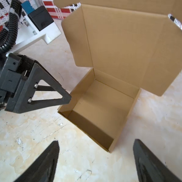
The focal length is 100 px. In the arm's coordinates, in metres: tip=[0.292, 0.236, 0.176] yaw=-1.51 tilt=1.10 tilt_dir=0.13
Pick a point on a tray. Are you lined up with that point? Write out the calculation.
Tray: at (103, 108)
Spot straight below the gripper: (103, 158)
Offset right in the picture ≈ 0.006 m
Offset up in the picture ≈ 0.113 m
Picture right, in the arm's axes = (cos(yaw), sin(yaw)) = (cos(-1.51), sin(-1.51)) = (0.061, -0.998)
Picture up, in the arm's axes = (-sin(yaw), cos(yaw)) = (0.998, 0.061)
Move = offset right · picture right + offset up · picture up = 0.006 · (0.061, -0.998) + 0.113 · (0.998, 0.061) = (0.113, 0.001) m
New position = tip + move = (0.292, 0.236) + (0.113, 0.001) = (0.405, 0.237) m
Length of the move = √(0.113² + 0.001²) = 0.113 m
Lined up (within 0.02 m)? 0.113 ≥ 0.02, so no
